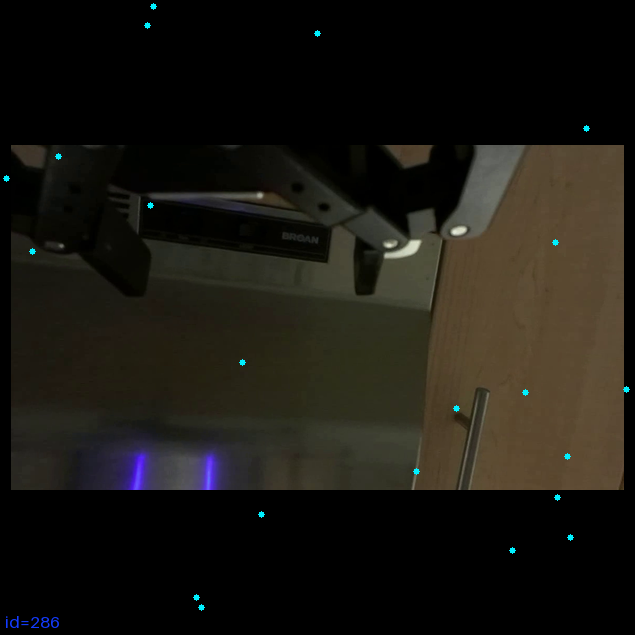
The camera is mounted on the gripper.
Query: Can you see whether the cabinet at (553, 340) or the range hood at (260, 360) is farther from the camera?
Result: The cabinet.
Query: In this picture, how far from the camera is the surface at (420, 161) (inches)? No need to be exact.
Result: Roughly 12in.
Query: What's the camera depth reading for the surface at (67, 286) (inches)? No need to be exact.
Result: Roughly 11in.
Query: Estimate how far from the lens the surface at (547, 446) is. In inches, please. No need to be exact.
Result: Roughly 15in.
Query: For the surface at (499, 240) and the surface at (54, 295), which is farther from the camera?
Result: The surface at (499, 240).
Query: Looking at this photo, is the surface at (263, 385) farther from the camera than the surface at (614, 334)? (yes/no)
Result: No.
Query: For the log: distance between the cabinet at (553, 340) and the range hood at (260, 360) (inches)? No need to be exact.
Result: Roughly 12in.
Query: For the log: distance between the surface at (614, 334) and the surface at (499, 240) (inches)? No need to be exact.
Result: Roughly 6in.
